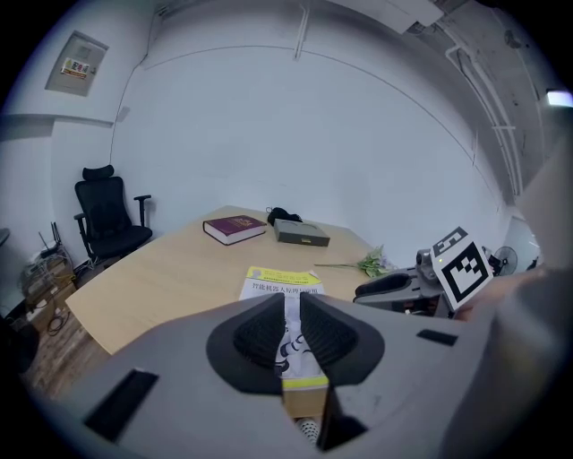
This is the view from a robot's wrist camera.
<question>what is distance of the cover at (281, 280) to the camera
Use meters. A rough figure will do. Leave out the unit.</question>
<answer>0.32</answer>
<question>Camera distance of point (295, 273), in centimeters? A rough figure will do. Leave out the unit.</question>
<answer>35</answer>
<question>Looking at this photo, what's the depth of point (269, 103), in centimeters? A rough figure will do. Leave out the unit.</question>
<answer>74</answer>
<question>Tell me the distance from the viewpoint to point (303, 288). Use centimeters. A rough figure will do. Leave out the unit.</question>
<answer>30</answer>
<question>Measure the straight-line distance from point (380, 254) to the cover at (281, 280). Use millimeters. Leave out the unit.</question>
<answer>361</answer>
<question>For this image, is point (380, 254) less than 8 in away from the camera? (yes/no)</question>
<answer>No</answer>
